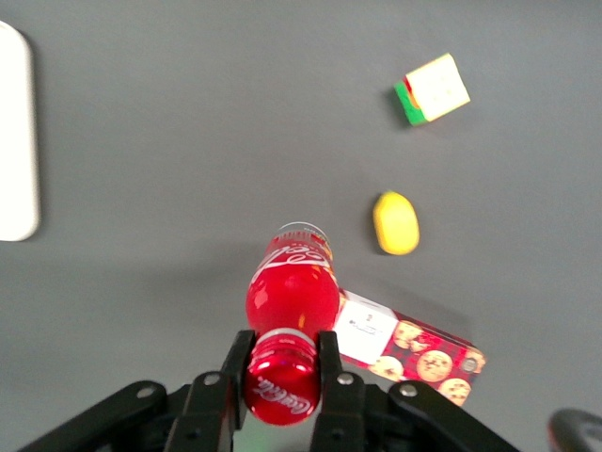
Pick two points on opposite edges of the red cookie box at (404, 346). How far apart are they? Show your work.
Physical size: about 8.9 cm
Opposite edges: (391, 379), (416, 320)
Size in the image = sqrt((416 - 391)^2 + (379 - 320)^2) = 64 px
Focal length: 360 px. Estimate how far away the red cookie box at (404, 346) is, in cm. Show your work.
Distance from the camera = focal length * physical size / size in the image = 360 * 8.9 / 64 = 50.1 cm
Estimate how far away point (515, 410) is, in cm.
57.0
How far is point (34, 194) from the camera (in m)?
0.46
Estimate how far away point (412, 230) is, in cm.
46.0
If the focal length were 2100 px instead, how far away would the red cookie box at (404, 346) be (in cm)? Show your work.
Distance from the camera = focal length * physical size / size in the image = 2100 * 8.9 / 64 = 292.0 cm
